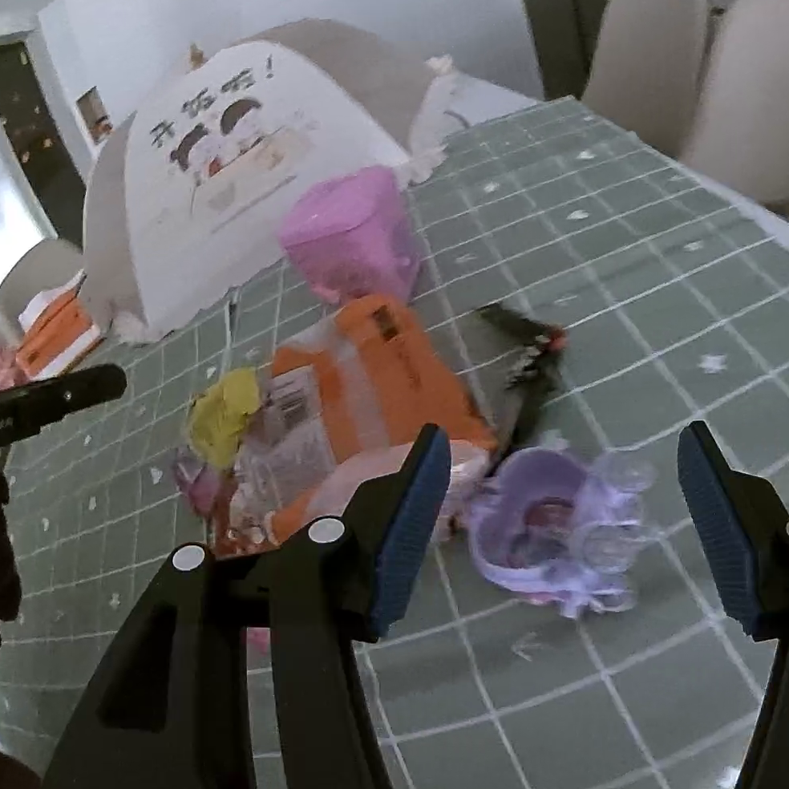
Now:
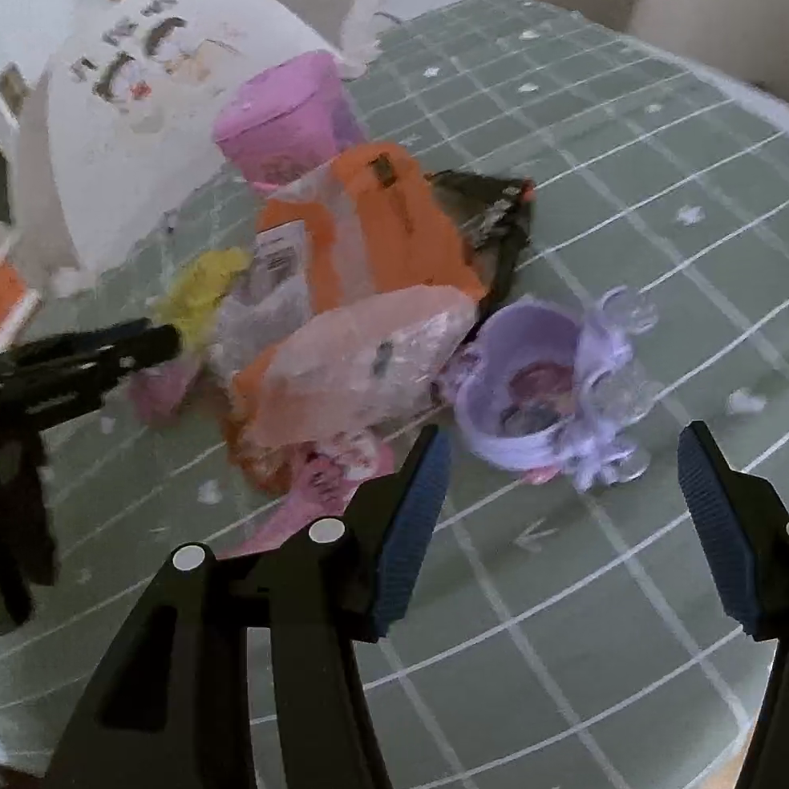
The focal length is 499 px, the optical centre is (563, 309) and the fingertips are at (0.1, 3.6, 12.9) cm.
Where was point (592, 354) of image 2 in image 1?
[591, 506]
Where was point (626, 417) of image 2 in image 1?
[613, 565]
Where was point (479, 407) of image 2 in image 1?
[493, 533]
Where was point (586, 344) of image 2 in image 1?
[586, 496]
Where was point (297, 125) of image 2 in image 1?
[356, 241]
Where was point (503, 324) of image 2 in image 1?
[520, 463]
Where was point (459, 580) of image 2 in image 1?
[457, 673]
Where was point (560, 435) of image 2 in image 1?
[553, 572]
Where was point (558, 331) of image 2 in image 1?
[569, 474]
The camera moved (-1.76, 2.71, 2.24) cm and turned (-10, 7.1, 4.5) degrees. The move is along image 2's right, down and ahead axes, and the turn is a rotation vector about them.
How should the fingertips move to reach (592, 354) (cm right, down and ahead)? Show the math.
Same point in image 1: (591, 506)
Lens distortion: too large to triangulate
Depth ≈ 16.3 cm
Right of the camera = (x - centre x) * depth / focal length = (592 - 563) * 16.3 / 499 = 0.9 cm
Down from the camera = (y - centre y) * depth / focal length = (354 - 309) * 16.3 / 499 = 1.5 cm
Offset = (right, down, depth) - fingertips = (0.9, 1.5, 16.3) - (0.1, 3.6, 12.9) = (0.8, -2.1, 3.4) cm
Between the fingers? no
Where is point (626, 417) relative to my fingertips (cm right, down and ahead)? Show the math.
Same point in image 1: (613, 565)
Lens distortion: too large to triangulate
Depth ≈ 14.8 cm
Right of the camera = (x - centre x) * depth / focal length = (626 - 563) * 14.8 / 499 = 1.9 cm
Down from the camera = (y - centre y) * depth / focal length = (417 - 309) * 14.8 / 499 = 3.2 cm
Offset = (right, down, depth) - fingertips = (1.9, 3.2, 14.8) - (0.1, 3.6, 12.9) = (1.8, -0.4, 1.9) cm
Between the fingers? no
